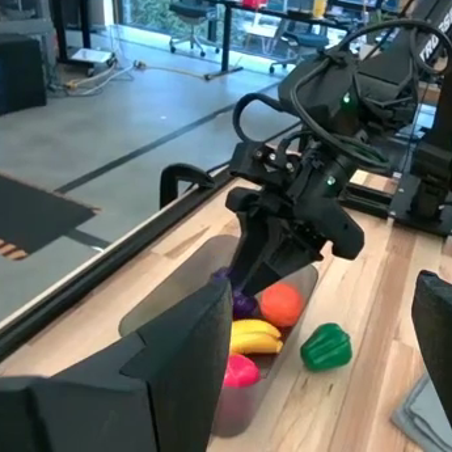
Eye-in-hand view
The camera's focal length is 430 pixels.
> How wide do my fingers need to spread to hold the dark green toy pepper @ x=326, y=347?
About 5.3 cm
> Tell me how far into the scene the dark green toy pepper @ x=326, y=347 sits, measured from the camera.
About 44.7 cm
